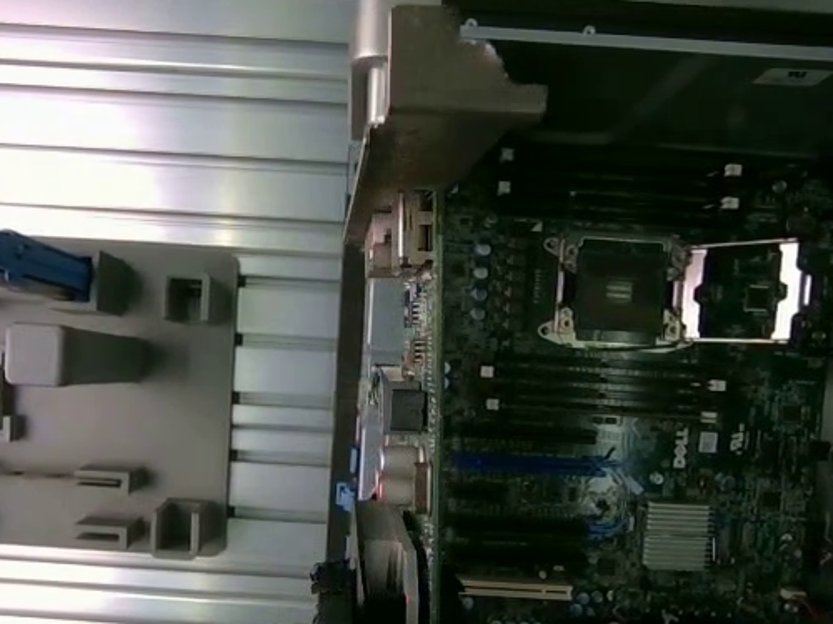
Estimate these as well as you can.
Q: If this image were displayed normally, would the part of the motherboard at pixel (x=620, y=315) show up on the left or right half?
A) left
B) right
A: B) right
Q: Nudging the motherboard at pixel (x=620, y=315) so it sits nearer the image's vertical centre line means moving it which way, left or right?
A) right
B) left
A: B) left
